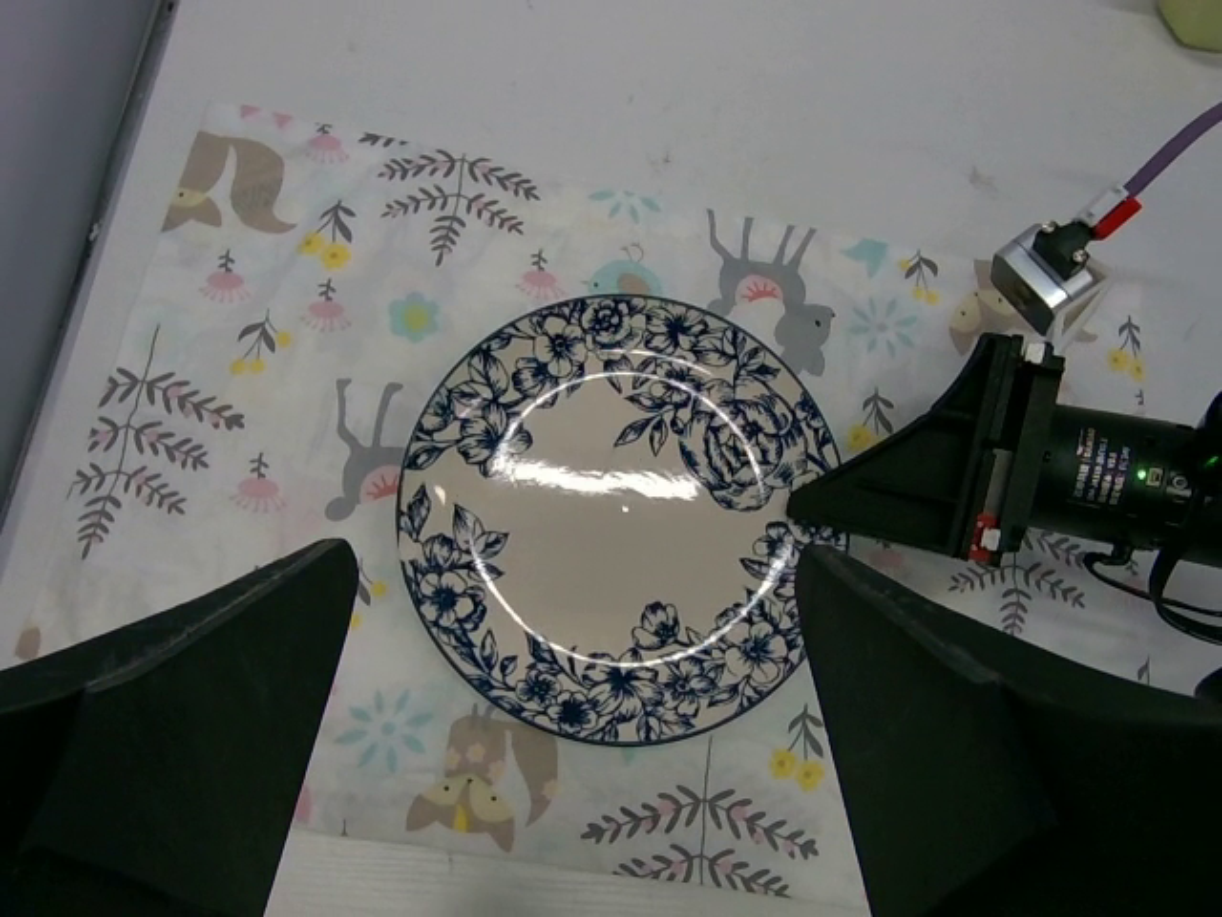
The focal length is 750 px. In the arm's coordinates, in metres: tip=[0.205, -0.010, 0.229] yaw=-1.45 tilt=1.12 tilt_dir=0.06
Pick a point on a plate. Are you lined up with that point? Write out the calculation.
Plate: at (600, 545)
Going straight down, the gripper lands at: (543, 607)
Error right in the image ≈ 0.027 m
Error up in the image ≈ 0.030 m
Image right, in the arm's axes = (cos(yaw), sin(yaw)) = (cos(-1.45), sin(-1.45)) = (0.121, -0.993)
Image up, in the arm's axes = (-sin(yaw), cos(yaw)) = (0.993, 0.121)
Move = error right × image right + error up × image up = 0.027 × (0.121, -0.993) + 0.030 × (0.993, 0.121) = (0.033, -0.023) m
Target = tip + move = (0.205, -0.010) + (0.033, -0.023) = (0.238, -0.033) m
Distance to move = √(0.033² + (-0.023)²) = 0.040 m
Lined up (within 0.02 m)? 0.040 ≥ 0.02, so no
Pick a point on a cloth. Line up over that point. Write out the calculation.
Cloth: at (333, 266)
Going straight down, the gripper lands at: (543, 607)
Error right in the image ≈ -0.114 m
Error up in the image ≈ 0.175 m
Image right, in the arm's axes = (cos(yaw), sin(yaw)) = (cos(-1.45), sin(-1.45)) = (0.121, -0.993)
Image up, in the arm's axes = (-sin(yaw), cos(yaw)) = (0.993, 0.121)
Move = error right × image right + error up × image up = -0.114 × (0.121, -0.993) + 0.175 × (0.993, 0.121) = (0.160, 0.134) m
Target = tip + move = (0.205, -0.010) + (0.160, 0.134) = (0.365, 0.124) m
Distance to move = √(0.160² + 0.134²) = 0.209 m
Already lined up (within 0.02 m)? 0.209 ≥ 0.02, so no
